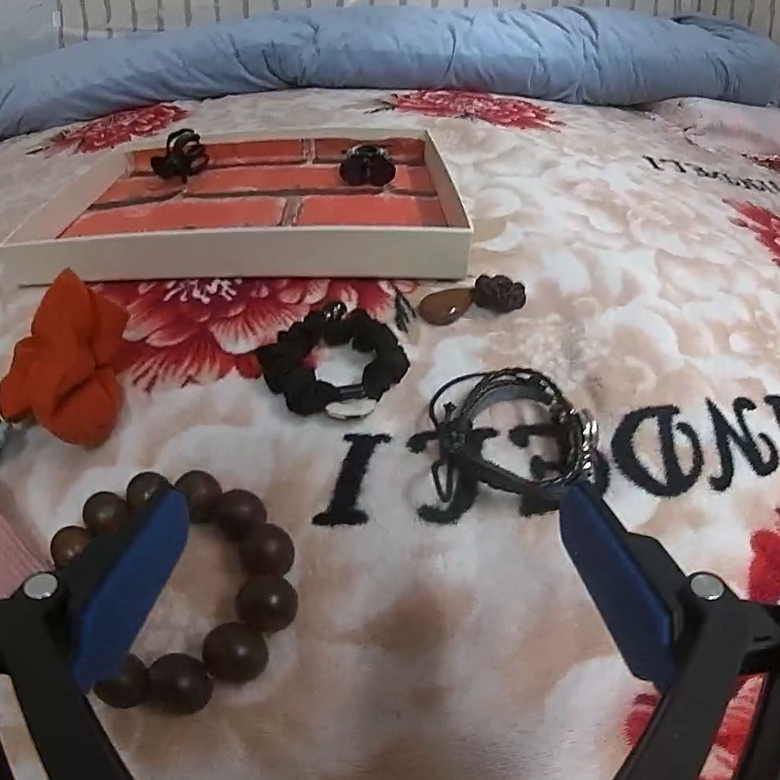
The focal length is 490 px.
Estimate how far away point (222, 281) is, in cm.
29.4
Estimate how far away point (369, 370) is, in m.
0.219
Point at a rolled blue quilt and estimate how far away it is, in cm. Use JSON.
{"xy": [355, 54], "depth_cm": 73.5}
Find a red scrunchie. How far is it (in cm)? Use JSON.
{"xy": [71, 366], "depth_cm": 16.0}
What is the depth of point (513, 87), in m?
0.749
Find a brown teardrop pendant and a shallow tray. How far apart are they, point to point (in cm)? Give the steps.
Brown teardrop pendant: pixel (445, 307), depth ≈ 27.2 cm
Shallow tray: pixel (244, 259), depth ≈ 28.3 cm
Offset in the image plane ≈ 12.2 cm
Depth offset = 28.3 − 27.2 = 1.1 cm
Total distance = √(offset in the image plane² + depth offset²) = √(12.2² + 1.1²) = 12.2 cm
